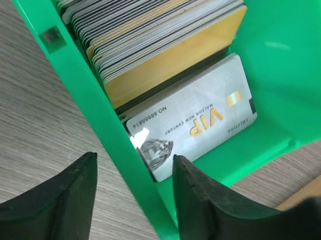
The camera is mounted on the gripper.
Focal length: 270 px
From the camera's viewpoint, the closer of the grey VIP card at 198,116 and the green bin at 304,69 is the green bin.
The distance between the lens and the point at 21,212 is 6.5 centimetres.
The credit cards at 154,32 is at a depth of 13.2 centimetres.
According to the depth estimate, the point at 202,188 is 9.5 centimetres from the camera.
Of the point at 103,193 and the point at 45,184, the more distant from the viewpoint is the point at 103,193.
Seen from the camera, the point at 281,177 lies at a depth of 25.8 centimetres.
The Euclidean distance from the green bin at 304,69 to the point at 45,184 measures 13.9 centimetres.
